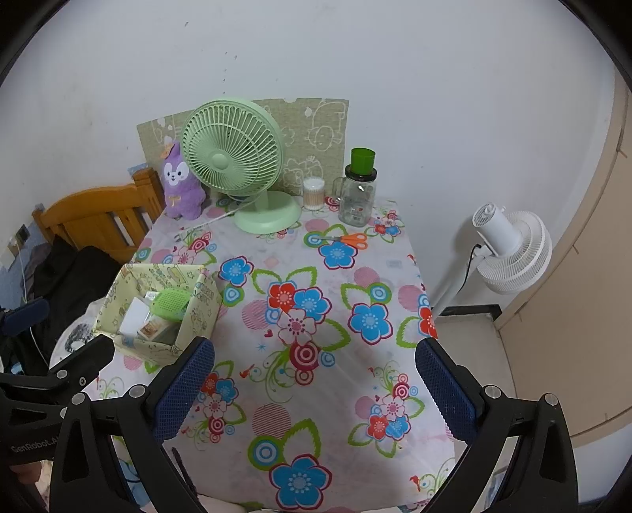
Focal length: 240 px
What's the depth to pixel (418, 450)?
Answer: 26.2 cm.
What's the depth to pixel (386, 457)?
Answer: 26.2 cm.
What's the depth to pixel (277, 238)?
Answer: 55.4 cm.
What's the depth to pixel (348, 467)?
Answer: 25.5 cm.
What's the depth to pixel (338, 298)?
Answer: 44.8 cm.
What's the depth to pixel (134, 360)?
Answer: 34.2 cm.
